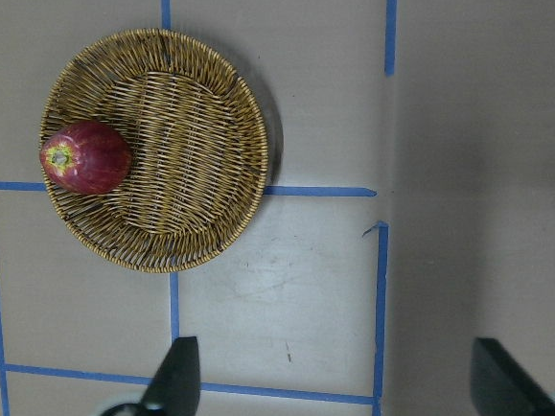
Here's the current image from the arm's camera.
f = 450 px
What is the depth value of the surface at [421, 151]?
about 18in
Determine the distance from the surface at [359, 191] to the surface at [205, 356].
about 11in
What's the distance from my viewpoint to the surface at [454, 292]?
about 19in
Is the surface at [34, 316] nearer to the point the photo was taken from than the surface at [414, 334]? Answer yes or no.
no
